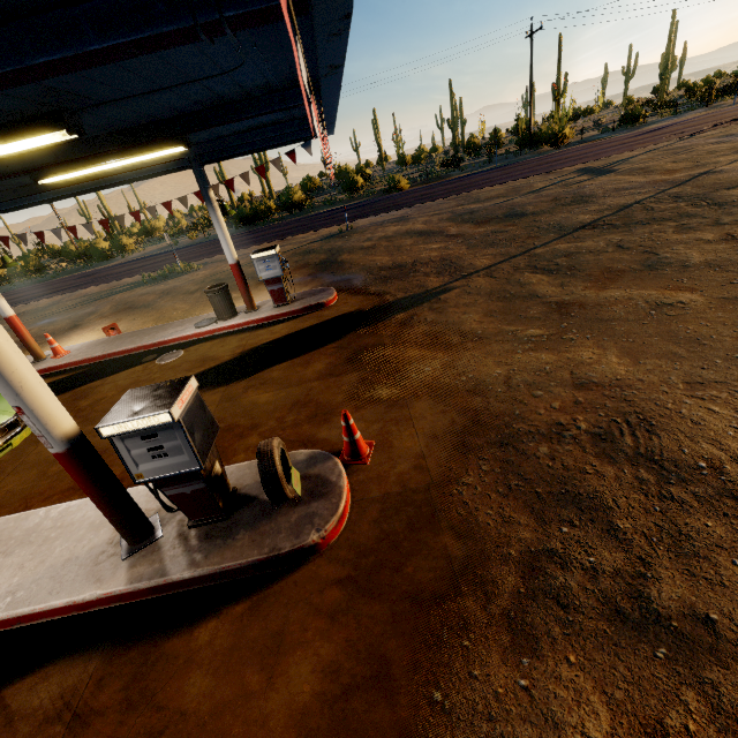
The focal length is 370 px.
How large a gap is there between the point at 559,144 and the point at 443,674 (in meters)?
37.4

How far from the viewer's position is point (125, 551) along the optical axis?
3910 mm

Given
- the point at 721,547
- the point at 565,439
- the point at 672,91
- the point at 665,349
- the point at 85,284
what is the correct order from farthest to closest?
the point at 672,91, the point at 85,284, the point at 665,349, the point at 565,439, the point at 721,547

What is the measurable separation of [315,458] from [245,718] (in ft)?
7.89

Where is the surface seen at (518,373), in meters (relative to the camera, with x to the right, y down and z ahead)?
(2.26, 0.06, 5.58)

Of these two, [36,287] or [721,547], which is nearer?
[721,547]

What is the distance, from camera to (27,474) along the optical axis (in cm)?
599

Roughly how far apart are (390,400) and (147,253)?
1246 inches

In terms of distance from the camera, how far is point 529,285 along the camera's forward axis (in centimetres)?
829

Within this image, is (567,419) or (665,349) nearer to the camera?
(567,419)

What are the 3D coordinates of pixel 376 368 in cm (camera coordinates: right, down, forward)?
(14, -1, 677)

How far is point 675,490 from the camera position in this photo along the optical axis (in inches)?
136

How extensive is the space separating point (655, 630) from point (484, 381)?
344 cm

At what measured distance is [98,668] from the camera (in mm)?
3166

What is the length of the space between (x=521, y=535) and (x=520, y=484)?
2.01 ft

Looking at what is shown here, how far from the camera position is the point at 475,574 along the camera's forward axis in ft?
10.6

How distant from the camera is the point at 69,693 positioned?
9.98 feet

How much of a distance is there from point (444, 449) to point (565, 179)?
57.3 ft

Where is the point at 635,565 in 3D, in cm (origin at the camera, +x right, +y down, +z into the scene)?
(216, 159, 298)

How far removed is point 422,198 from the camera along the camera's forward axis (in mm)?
20734

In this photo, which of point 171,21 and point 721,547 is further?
point 721,547

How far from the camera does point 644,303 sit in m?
6.50

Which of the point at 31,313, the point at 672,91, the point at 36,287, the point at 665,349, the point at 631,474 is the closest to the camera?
the point at 631,474
